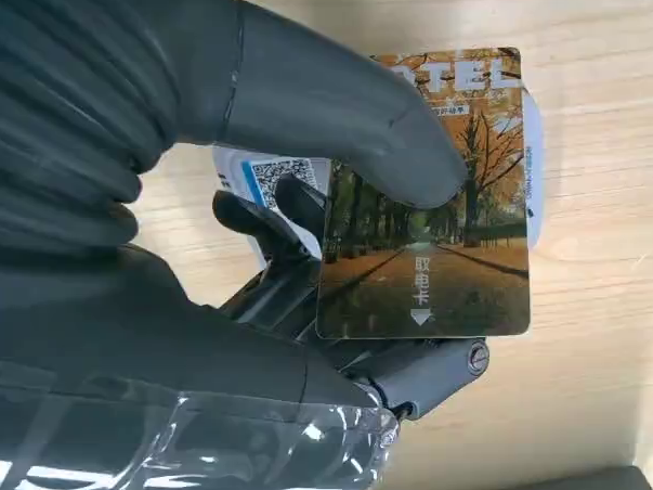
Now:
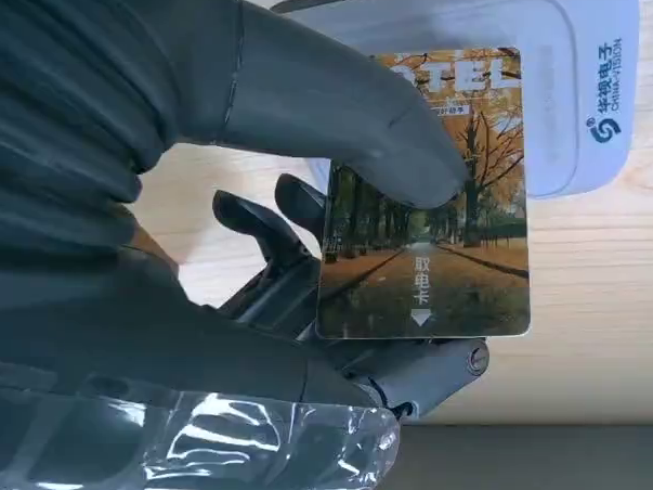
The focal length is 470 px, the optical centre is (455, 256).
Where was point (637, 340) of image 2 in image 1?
[552, 397]
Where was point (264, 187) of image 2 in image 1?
[199, 280]
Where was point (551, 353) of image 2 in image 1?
[477, 420]
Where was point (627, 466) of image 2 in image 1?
out of view
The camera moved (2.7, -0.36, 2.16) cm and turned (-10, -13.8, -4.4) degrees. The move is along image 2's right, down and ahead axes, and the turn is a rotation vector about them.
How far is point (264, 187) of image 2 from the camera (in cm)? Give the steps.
Same point in image 1: (199, 280)
Lens distortion: small
Without the rotation = (199, 280) rotated by (10, 13.8, 4.4) degrees = (332, 185)
Disparity in x = 332 - 264 = 68 px
Pixels from centre = 332 - 455 = -123 px
Depth = (focal length · move right - pixels from centre · move ahead) / disparity = (470 · 2.7 - (-123) · 2.16) / 68 = (1269 - (-265.68)) / 68 = 1534.68 / 68 = 22.6 cm
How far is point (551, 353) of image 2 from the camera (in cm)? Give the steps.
Same point in image 1: (477, 420)
Lens distortion: small
Without the rotation = (477, 420) rotated by (10, 13.8, 4.4) degrees = (581, 342)
Disparity in x = 581 - 551 = 30 px
Pixels from centre = 581 - 455 = 126 px
Depth = (focal length · move right - pixels from centre · move ahead) / disparity = (470 · 2.7 - 126 · 2.16) / 30 = (1269 - 272.16) / 30 = 996.84 / 30 = 33.2 cm
